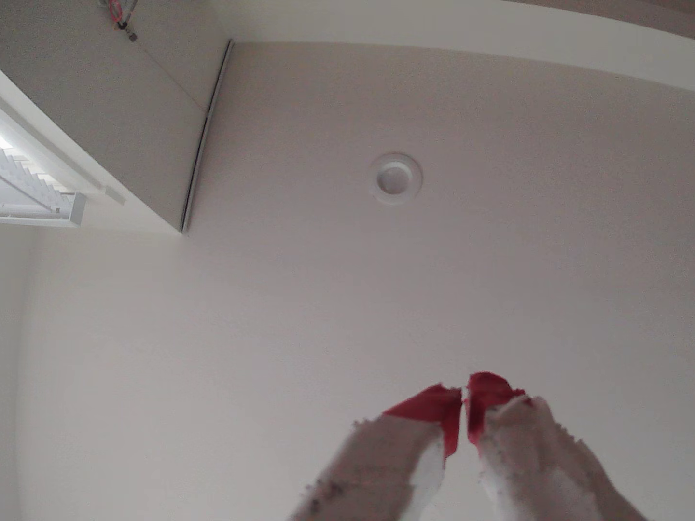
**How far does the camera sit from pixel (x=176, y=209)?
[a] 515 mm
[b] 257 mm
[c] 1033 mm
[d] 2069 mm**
c

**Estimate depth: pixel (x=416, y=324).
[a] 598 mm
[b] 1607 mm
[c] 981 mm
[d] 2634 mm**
c

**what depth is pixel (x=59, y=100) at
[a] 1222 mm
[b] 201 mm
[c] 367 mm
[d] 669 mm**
d

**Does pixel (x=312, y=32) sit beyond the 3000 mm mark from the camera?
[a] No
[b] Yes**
a

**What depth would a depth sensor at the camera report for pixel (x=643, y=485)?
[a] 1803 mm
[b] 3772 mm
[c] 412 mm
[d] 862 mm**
d

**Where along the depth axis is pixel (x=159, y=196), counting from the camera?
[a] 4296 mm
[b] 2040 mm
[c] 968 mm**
c

